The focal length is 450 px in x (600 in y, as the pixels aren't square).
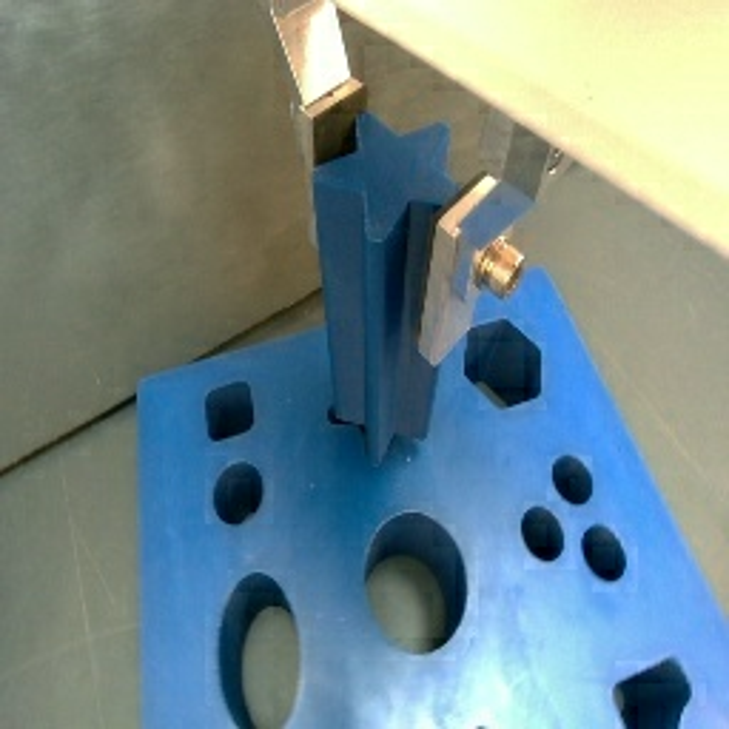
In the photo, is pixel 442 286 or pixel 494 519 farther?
pixel 494 519

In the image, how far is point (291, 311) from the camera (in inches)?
12.01

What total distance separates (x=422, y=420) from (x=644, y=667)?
11.3 centimetres

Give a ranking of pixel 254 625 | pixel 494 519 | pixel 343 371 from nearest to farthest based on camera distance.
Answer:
pixel 343 371 → pixel 494 519 → pixel 254 625

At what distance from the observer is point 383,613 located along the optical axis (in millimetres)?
222

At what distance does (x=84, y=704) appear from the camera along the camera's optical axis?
8.18 inches

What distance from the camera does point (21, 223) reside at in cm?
23.5

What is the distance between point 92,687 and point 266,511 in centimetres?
11.0

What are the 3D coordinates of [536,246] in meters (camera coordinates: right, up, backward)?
(0.137, 0.069, -0.337)

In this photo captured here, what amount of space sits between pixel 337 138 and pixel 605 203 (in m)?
0.309

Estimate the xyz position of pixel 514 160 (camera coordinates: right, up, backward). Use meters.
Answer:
(0.033, 0.032, -0.093)

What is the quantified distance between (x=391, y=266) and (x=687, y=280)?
12.28 inches

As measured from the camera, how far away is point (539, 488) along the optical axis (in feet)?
0.667

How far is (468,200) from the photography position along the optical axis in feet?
0.337

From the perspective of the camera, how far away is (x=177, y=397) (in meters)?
0.221

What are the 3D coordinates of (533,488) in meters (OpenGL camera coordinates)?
(0.081, -0.041, -0.203)

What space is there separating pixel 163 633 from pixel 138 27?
0.232 m

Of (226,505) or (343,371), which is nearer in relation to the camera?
(343,371)

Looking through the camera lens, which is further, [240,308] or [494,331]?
[240,308]

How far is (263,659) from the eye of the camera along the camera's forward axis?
0.216m

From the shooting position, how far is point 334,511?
0.198m

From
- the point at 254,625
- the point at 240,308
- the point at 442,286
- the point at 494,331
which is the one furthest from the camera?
the point at 240,308

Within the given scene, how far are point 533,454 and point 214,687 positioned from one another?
15.6 cm
